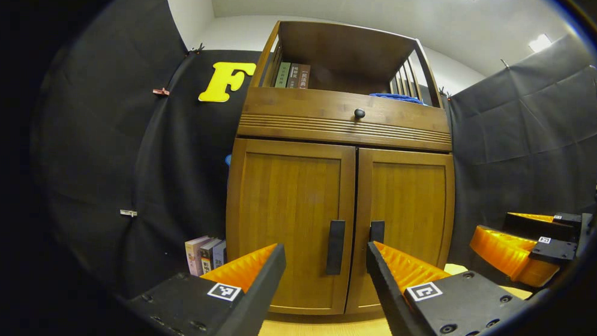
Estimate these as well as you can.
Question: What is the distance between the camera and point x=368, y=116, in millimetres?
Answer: Roughly 421mm.

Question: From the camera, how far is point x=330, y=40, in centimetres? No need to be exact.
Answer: 65cm, roughly.

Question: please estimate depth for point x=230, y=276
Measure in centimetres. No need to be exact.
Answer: The depth is 10cm.

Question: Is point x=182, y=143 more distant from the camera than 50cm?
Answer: yes

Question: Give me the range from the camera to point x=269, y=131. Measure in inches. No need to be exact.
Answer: 17in.

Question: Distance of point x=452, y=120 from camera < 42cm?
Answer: no

